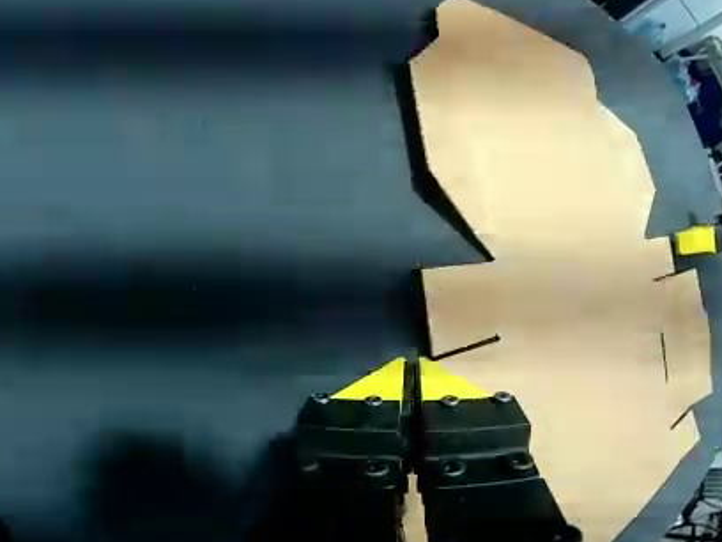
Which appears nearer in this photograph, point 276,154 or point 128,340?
point 128,340

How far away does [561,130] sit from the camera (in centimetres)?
22.2

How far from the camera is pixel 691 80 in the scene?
7.444 ft

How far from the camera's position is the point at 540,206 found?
0.20 m

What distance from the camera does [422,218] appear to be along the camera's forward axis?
163 millimetres

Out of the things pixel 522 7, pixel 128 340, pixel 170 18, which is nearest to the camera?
pixel 128 340

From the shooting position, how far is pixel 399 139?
0.17 metres

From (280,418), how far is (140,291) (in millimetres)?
65

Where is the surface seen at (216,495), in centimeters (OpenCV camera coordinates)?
(-5.3, 8.0, 10.8)

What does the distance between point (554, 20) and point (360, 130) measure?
29.6 cm

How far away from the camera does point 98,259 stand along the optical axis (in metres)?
0.11

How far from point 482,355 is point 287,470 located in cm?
9.7

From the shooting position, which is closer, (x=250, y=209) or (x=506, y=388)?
(x=250, y=209)

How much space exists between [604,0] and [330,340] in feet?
12.02

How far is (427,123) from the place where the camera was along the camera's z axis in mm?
165

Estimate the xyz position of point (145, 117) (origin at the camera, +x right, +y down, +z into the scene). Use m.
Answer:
(-0.088, -0.056, 0.122)

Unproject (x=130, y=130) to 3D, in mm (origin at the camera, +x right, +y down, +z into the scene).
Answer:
(-92, -50, 119)

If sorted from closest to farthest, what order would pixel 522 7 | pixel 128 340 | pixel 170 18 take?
1. pixel 128 340
2. pixel 170 18
3. pixel 522 7

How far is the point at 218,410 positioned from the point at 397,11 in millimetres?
226

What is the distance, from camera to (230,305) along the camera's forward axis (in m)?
0.12

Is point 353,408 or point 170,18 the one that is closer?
point 353,408

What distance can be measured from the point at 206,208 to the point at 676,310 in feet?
1.22

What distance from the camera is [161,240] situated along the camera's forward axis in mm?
119
